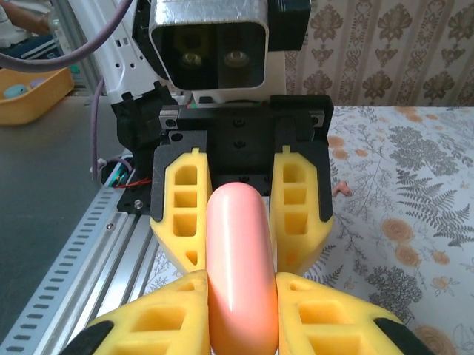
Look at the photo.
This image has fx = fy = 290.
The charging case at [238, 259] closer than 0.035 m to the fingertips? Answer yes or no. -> yes
